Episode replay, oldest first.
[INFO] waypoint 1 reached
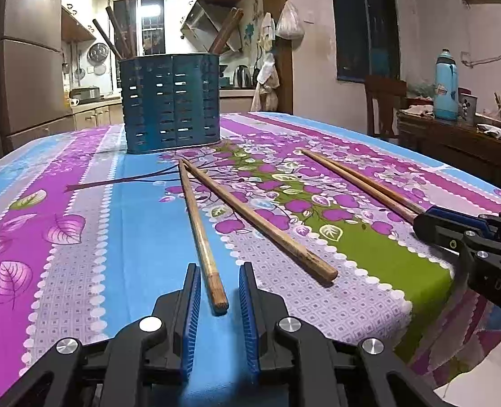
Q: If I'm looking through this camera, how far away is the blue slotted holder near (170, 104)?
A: Roughly 35.8 cm.
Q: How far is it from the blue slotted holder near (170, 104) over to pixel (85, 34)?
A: Roughly 318.0 cm.
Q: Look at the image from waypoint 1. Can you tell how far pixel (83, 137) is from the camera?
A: Roughly 54.1 cm.
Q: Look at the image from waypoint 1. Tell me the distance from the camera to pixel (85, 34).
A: Roughly 232.0 cm.
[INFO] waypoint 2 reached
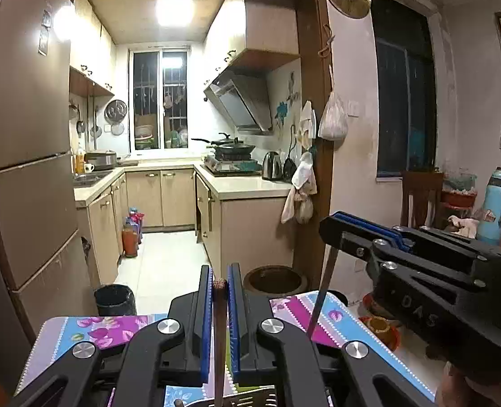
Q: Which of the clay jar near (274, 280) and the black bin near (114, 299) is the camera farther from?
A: The clay jar.
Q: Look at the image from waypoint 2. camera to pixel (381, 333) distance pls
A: Roughly 125.8 cm.
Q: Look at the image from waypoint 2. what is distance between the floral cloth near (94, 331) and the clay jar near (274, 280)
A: Roughly 137.2 cm.
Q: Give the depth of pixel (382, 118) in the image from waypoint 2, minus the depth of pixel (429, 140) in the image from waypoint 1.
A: 61.6 cm.
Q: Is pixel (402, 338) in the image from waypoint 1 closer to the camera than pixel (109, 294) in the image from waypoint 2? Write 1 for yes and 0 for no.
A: 1
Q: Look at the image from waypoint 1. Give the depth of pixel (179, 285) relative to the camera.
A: Roughly 12.9 cm.
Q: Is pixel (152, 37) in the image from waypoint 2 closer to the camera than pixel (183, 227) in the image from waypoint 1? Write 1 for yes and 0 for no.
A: 0
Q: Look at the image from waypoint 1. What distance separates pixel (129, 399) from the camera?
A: Roughly 4.4 cm.
